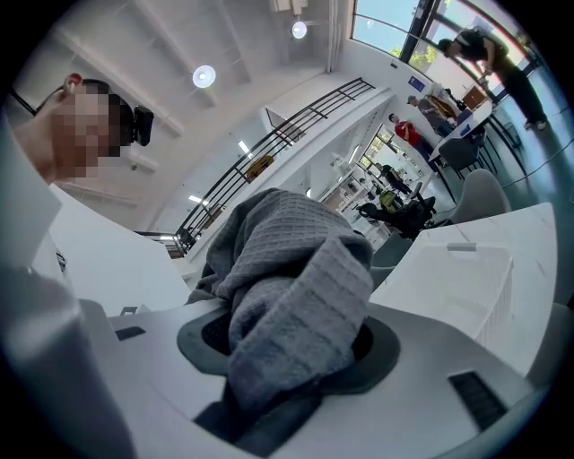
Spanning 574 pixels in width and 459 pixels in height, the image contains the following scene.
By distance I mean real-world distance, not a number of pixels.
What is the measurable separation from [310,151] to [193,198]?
5144 millimetres

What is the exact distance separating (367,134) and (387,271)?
6.472m

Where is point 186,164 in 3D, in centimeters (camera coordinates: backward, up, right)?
(-361.6, 207.5, -323.3)

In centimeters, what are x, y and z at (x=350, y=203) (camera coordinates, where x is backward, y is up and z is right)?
(-264.4, 50.0, 133.2)

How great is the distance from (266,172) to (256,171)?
705mm

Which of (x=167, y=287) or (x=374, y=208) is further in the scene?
(x=374, y=208)

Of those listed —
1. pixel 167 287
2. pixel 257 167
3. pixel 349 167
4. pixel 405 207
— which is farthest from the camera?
pixel 257 167

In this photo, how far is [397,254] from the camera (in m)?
1.936

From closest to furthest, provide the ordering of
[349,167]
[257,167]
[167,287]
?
[167,287]
[349,167]
[257,167]

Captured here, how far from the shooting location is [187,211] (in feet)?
18.475

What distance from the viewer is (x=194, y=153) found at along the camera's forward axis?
3.568 metres

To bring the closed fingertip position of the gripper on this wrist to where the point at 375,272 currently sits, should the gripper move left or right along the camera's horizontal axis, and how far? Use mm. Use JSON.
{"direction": "right", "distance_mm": 674}

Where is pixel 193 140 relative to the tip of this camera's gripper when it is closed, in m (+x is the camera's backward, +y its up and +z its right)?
(-3.271, 2.850, -2.948)

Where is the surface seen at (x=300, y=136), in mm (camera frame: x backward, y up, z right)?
(-3201, 2428, 369)

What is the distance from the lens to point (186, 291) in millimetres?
945

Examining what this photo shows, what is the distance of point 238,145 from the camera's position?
485.6 centimetres

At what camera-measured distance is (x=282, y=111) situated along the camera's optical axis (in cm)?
333.7

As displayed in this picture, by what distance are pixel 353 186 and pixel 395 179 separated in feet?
8.258

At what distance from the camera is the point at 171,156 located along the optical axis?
333.5 centimetres

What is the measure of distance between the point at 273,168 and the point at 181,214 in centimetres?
543.2

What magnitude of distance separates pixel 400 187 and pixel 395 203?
3.043 metres

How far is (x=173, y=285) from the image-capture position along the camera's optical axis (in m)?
0.867

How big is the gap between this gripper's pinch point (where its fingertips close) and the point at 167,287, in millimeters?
1209

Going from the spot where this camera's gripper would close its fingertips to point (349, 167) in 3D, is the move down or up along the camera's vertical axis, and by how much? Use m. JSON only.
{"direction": "up", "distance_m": 1.432}

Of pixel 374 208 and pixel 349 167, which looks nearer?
pixel 374 208

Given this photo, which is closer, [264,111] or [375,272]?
[375,272]

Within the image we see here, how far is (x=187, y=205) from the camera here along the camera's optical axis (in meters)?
5.435
